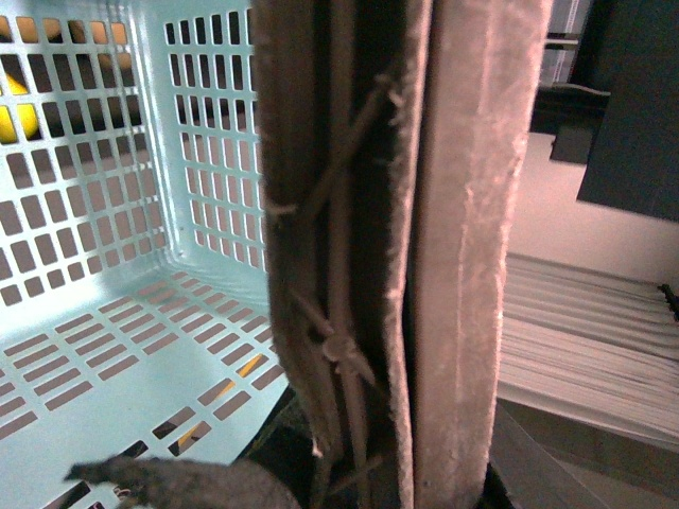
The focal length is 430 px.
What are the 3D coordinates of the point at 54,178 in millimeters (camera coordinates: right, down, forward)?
(-191, -55, 282)

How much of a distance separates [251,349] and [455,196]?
0.806ft

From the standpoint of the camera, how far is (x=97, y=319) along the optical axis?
322mm

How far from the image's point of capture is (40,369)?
273 mm

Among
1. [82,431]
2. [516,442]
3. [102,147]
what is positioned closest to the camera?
[516,442]

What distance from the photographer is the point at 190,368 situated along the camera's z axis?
28.0cm

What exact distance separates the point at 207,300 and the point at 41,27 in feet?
0.671

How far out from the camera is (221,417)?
9.69 inches

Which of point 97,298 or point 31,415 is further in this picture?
point 97,298

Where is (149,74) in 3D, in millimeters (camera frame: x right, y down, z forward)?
(-144, -141, 319)

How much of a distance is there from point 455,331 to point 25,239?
327mm

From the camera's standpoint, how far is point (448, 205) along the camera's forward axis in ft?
0.235

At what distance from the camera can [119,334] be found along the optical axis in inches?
11.96

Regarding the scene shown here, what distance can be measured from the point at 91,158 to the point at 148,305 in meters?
0.122

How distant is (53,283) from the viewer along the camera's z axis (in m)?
0.319

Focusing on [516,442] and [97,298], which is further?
[97,298]

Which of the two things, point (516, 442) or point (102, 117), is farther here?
point (102, 117)

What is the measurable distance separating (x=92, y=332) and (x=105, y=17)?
224 mm

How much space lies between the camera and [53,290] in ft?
1.042

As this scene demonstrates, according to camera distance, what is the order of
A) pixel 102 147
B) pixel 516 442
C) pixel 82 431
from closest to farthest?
pixel 516 442, pixel 82 431, pixel 102 147

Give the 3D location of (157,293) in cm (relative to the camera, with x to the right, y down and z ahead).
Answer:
(-14.8, 2.7, 34.5)

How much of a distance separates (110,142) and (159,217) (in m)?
0.082

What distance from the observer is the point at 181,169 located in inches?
13.99
